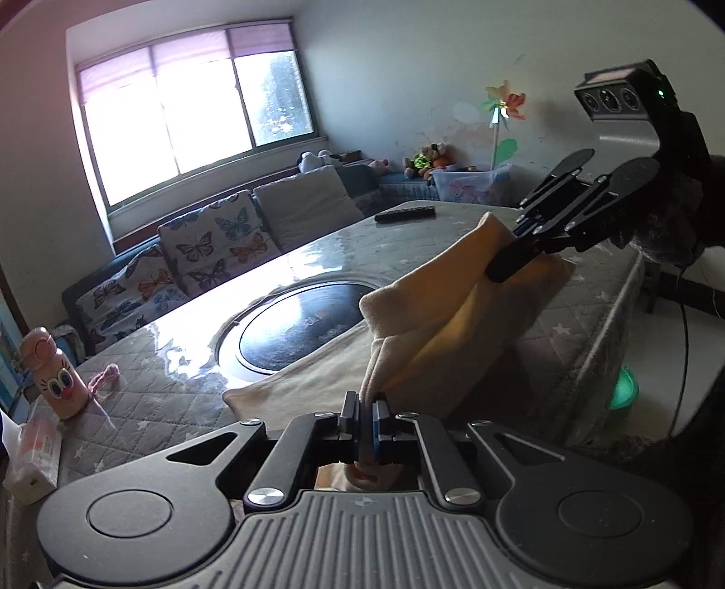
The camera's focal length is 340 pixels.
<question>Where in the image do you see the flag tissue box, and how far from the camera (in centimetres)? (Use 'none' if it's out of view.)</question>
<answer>none</answer>
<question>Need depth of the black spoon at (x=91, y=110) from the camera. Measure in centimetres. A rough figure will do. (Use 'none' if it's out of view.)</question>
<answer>none</answer>
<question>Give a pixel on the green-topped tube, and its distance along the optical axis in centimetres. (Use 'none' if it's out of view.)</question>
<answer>none</answer>
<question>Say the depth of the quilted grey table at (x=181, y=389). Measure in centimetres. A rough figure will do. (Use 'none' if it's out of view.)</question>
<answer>approx. 40 cm</answer>
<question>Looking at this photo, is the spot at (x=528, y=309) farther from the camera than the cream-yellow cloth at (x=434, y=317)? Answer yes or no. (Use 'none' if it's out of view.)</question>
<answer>yes</answer>
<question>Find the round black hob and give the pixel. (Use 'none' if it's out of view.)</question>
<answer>(x=298, y=330)</answer>
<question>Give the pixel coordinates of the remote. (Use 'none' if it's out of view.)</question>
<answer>(x=405, y=214)</answer>
